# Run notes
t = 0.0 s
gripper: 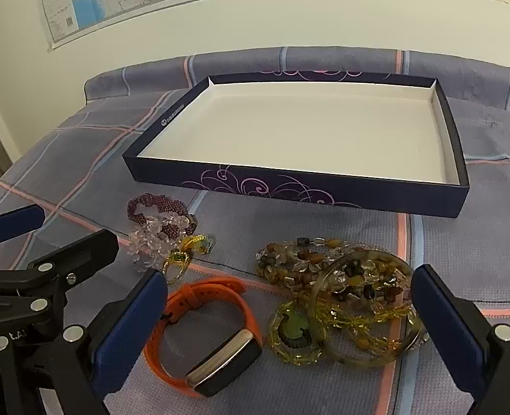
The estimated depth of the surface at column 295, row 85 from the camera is 34.1 cm.
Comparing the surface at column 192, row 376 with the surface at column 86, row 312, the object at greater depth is the surface at column 86, row 312.
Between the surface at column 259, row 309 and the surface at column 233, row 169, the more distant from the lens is the surface at column 233, row 169.
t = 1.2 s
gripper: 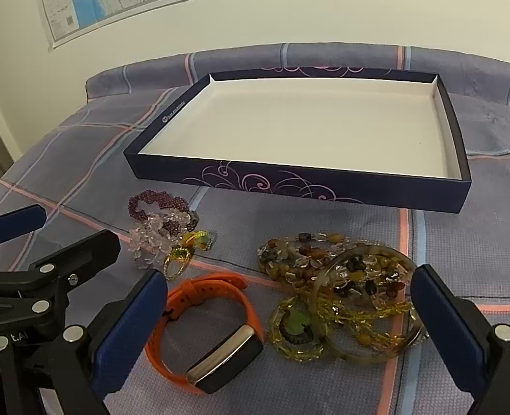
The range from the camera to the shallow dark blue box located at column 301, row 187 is 21.4 cm.
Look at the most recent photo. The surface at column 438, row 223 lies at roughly 17.8 cm from the camera.
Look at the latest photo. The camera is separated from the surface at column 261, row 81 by 35.7 cm.
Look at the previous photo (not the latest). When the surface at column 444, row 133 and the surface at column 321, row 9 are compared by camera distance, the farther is the surface at column 321, row 9.
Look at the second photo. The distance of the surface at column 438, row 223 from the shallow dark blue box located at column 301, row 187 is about 10.2 cm.
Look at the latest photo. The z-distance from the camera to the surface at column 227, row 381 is 13.3 cm.
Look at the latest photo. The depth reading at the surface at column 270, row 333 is 15.2 cm.
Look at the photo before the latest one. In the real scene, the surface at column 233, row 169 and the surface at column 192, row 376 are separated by 14.7 cm, point to point.
